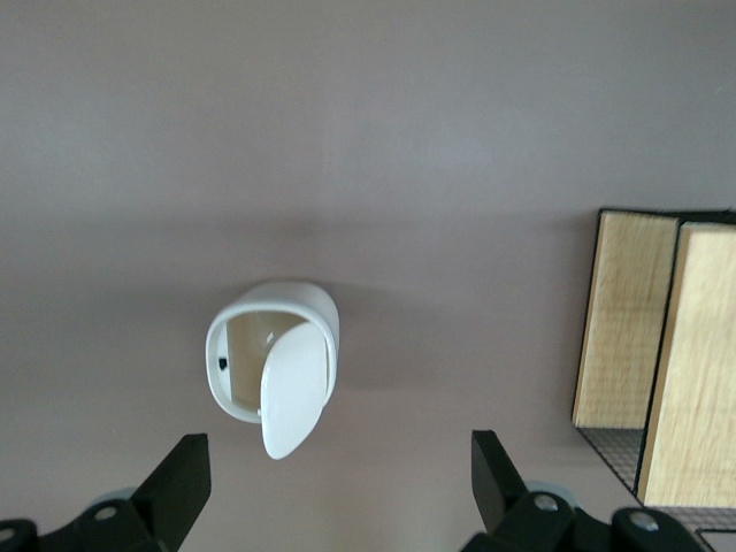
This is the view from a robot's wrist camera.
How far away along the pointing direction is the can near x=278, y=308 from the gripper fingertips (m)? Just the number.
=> 0.285
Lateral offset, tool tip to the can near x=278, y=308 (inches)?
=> left 3.4
